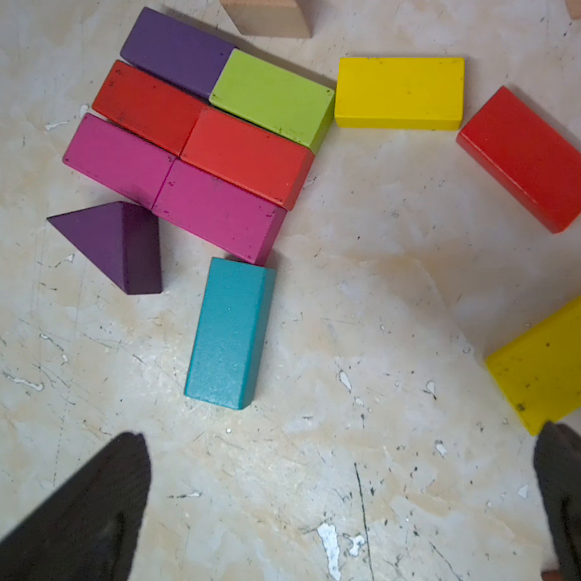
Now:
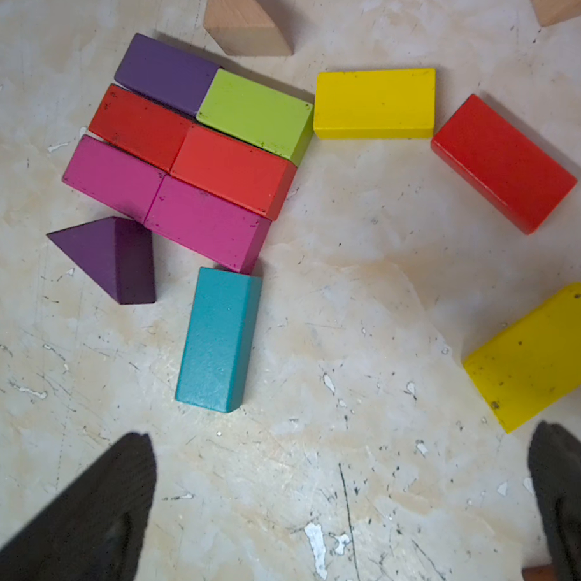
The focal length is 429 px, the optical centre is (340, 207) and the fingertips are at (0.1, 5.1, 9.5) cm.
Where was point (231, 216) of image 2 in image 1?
[246, 204]
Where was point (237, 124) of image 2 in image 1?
[253, 108]
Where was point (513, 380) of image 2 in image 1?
[540, 381]
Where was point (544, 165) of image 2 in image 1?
[575, 162]
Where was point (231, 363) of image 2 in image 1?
[244, 358]
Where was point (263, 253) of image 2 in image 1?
[277, 244]
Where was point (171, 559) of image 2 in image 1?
[177, 558]
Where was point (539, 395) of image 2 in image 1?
[566, 398]
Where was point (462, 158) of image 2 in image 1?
[491, 152]
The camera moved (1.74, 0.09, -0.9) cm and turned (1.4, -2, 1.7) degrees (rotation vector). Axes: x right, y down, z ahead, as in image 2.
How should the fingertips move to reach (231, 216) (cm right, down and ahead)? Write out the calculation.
Match in image 1: (246, 204)
Lens distortion: small
With the camera's turn undone = (246, 204) rotated by (-1.4, 2, -1.7) degrees = (262, 217)
Parallax in x = 262 − 231 = 31 px
Pixels from centre = 262 − 340 = -78 px
Depth = (focal length × move right − pixels from centre × move ahead) ÷ parallax = (429 × 1.74 − (-78) × (-0.9)) ÷ 31 = (746.46 − 70.2) ÷ 31 = 676.26 ÷ 31 = 21.8 cm
Right of the camera = (x − centre x) × depth ÷ focal length = (231 − 340) × 21.8 ÷ 429 = -5.5 cm
Down from the camera = (y − centre y) × depth ÷ focal length = (216 − 207) × 21.8 ÷ 429 = 0.5 cm
Offset = (right, down, depth) − fingertips = (-5.5, 0.5, 21.8) − (0.1, 5.1, 9.5) = (-5.6, -4.6, 12.3) cm
Would the fingertips close on that exact spot? no
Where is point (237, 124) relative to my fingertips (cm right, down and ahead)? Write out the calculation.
Match in image 1: (253, 108)
Lens distortion: small
With the camera's turn undone = (253, 108) rotated by (-1.4, 2, -1.7) degrees = (266, 122)
Parallax in x = 266 − 237 = 29 px
Pixels from centre = 266 − 340 = -74 px
Depth = (focal length × move right − pixels from centre × move ahead) ÷ parallax = (429 × 1.74 − (-74) × (-0.9)) ÷ 29 = (746.46 − 66.6) ÷ 29 = 679.86 ÷ 29 = 23.4 cm
Right of the camera ≈ -5.6 cm
Down from the camera ≈ -4.2 cm
Offset = (right, down, depth) − fingertips = (-5.6, -4.2, 23.4) − (0.1, 5.1, 9.5) = (-5.7, -9.3, 13.9) cm
Would the fingertips close on that exact spot? no
